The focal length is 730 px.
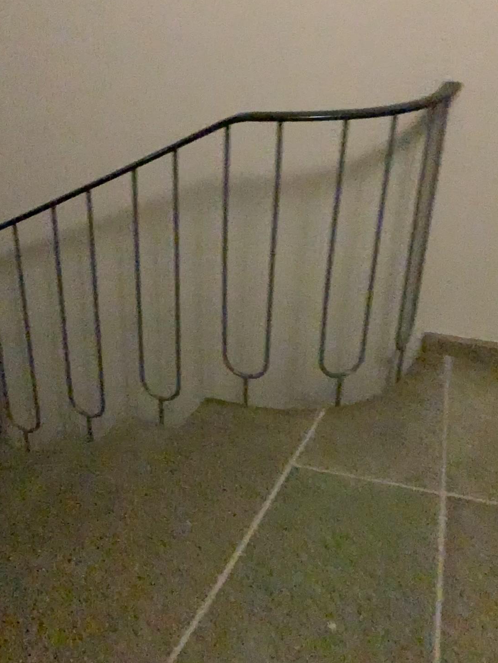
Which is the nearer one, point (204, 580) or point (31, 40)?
point (204, 580)

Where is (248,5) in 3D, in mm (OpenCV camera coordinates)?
(-1, -974, 2126)

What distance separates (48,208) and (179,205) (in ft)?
1.53

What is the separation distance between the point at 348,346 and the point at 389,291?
230 mm

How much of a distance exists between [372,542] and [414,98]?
4.14 ft

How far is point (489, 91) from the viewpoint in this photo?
2.06 meters

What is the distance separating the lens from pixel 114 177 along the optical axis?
235 centimetres

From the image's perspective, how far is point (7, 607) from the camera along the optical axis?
177cm

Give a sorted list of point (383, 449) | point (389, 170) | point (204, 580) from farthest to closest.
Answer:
point (389, 170) → point (383, 449) → point (204, 580)

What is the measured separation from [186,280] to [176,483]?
0.80 m

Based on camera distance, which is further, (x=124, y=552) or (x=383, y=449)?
(x=383, y=449)

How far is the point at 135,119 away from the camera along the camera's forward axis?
2414 mm

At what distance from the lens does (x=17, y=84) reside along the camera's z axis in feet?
8.15

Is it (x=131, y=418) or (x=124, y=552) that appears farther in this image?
(x=131, y=418)

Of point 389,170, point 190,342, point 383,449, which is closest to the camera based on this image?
point 383,449

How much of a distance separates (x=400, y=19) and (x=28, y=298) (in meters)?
1.74

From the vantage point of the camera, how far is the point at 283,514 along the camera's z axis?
74.1 inches

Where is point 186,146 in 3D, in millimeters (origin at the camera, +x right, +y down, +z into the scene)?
(-200, -595, 2318)

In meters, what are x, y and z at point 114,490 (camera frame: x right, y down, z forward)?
(-0.37, 0.44, 2.06)

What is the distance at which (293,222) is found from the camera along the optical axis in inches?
94.9

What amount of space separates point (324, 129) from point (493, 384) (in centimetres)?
99

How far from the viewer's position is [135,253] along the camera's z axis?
238 cm

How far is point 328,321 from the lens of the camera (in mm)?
2401
